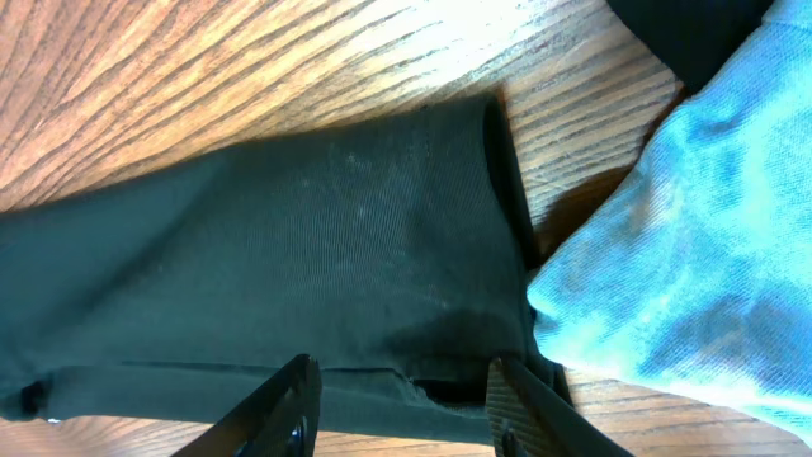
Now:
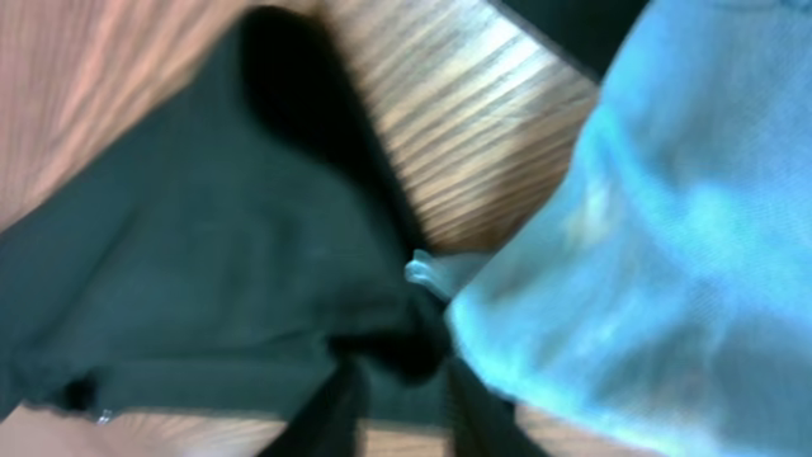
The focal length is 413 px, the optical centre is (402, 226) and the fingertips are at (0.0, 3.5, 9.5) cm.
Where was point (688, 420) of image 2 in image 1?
[733, 368]
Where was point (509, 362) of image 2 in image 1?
[582, 331]
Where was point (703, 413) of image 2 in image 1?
[745, 360]
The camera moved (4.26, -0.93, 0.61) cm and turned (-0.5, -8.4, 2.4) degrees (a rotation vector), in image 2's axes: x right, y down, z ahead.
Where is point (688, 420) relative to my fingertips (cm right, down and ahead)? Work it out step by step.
Match in image 1: (733, 368)
Lens distortion: small
Without the rotation = (733, 368) rotated by (0.5, 8.4, -2.4) degrees = (852, 367)
Disparity in x = 852 − 688 = 164 px
Pixels from centre = 852 − 402 = 450 px
Depth = (focal length × move right − pixels from centre × move ahead) ÷ disparity = (413 × 4.26 − 450 × 0.61) ÷ 164 = (1759.38 − 274.5) ÷ 164 = 1484.88 ÷ 164 = 9.1 cm
Right of the camera = (x − centre x) × depth ÷ focal length = (688 − 402) × 9.1 ÷ 413 = 6.3 cm
Down from the camera = (y − centre y) × depth ÷ focal length = (420 − 226) × 9.1 ÷ 413 = 4.3 cm
Offset = (right, down, depth) − fingertips = (6.3, 4.3, 9.1) − (0.0, 3.5, 9.5) = (6.3, 0.8, -0.4) cm
Between the fingers? no
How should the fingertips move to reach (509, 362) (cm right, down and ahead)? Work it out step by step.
Match in image 1: (582, 331)
Lens distortion: small
Without the rotation = (582, 331) rotated by (0.5, 8.4, -2.4) degrees = (664, 326)
Disparity in x = 664 − 509 = 155 px
Pixels from centre = 664 − 402 = 262 px
Depth = (focal length × move right − pixels from centre × move ahead) ÷ disparity = (413 × 4.26 − 262 × 0.61) ÷ 155 = (1759.38 − 159.82) ÷ 155 = 1599.56 ÷ 155 = 10.3 cm
Right of the camera = (x − centre x) × depth ÷ focal length = (509 − 402) × 10.3 ÷ 413 = 2.7 cm
Down from the camera = (y − centre y) × depth ÷ focal length = (362 − 226) × 10.3 ÷ 413 = 3.4 cm
Offset = (right, down, depth) − fingertips = (2.7, 3.4, 10.3) − (0.0, 3.5, 9.5) = (2.7, -0.1, 0.8) cm
Between the fingers? maybe
